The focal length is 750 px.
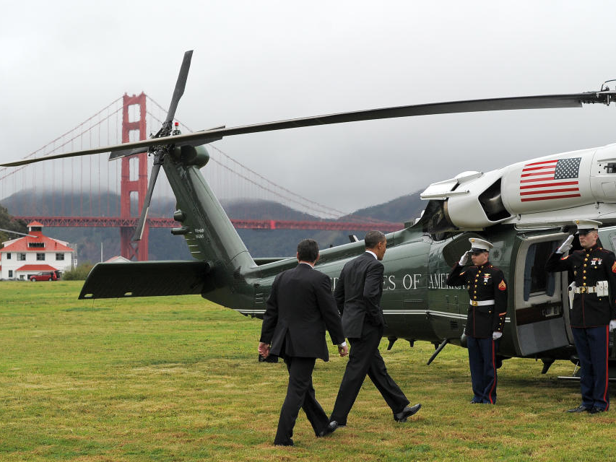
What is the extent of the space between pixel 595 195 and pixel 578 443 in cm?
251

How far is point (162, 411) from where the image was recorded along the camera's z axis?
279 inches

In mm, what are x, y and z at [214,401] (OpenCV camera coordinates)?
(-960, 1746, 7610)

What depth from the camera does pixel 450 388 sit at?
8.35 meters

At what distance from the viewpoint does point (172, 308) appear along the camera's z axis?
84.8 ft

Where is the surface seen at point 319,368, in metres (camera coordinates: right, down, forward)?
(0.16, 1.86, 10.10)

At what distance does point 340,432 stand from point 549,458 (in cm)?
167

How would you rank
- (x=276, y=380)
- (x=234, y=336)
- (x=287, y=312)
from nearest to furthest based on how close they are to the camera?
(x=287, y=312) < (x=276, y=380) < (x=234, y=336)

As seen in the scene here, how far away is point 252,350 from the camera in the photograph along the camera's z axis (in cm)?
1249

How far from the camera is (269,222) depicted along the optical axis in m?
78.5

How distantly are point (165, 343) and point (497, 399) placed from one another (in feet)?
26.0

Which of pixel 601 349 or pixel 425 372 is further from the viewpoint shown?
pixel 425 372

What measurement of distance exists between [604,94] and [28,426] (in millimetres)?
5799

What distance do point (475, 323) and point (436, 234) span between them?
1.60 m

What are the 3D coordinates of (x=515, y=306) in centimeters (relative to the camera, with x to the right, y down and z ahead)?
(213, 77, 765)

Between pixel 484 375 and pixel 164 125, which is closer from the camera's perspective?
pixel 484 375

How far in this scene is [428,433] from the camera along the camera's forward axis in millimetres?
5972

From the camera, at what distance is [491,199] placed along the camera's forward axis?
302 inches

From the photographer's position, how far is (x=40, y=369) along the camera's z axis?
10130 millimetres

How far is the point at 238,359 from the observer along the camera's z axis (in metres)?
11.3

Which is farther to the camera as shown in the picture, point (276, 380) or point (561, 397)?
point (276, 380)

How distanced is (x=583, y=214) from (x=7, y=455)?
543 cm

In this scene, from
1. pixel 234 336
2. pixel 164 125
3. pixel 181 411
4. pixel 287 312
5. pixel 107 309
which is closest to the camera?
pixel 287 312
